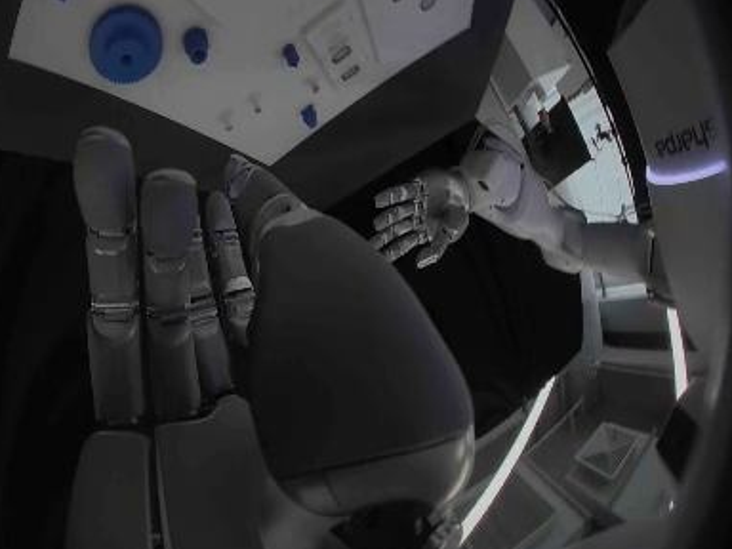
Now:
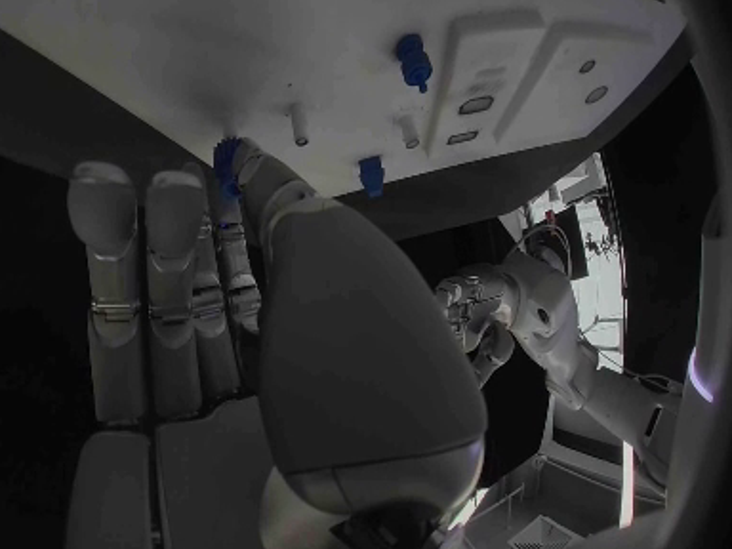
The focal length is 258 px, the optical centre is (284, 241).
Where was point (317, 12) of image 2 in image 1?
[243, 58]
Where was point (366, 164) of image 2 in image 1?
[306, 113]
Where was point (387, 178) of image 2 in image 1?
[322, 119]
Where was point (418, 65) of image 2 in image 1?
[290, 57]
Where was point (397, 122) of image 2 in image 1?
[306, 82]
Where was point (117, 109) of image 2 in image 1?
[172, 123]
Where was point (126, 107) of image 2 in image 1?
[176, 121]
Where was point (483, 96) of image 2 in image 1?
[340, 48]
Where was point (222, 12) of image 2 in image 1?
[209, 72]
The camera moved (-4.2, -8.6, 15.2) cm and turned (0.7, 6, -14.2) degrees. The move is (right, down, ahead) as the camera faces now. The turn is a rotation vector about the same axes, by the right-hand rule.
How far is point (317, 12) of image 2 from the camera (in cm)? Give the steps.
Same point in image 1: (243, 58)
Lens distortion: too large to triangulate
Depth by eye ≈ 8.6 cm
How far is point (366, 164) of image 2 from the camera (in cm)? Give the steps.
Same point in image 1: (306, 113)
Lens distortion: too large to triangulate
Depth by eye ≈ 20.3 cm
